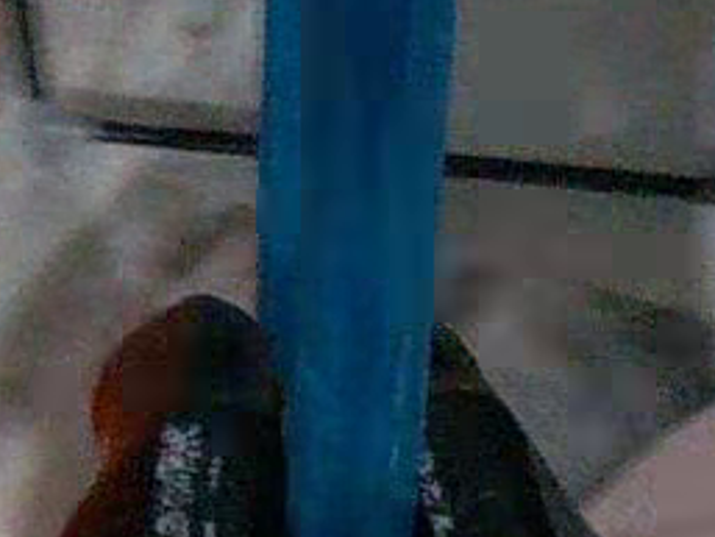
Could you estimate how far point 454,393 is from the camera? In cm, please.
Roughly 7.1 centimeters.
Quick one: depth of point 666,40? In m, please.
Roughly 0.895 meters.
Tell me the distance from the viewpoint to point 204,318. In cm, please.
Roughly 8.1 centimeters.
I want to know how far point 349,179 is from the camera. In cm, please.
Roughly 6.2 centimeters.
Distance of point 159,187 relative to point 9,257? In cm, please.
Roughly 12.3 centimeters.
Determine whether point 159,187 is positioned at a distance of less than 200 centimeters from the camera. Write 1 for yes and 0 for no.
1
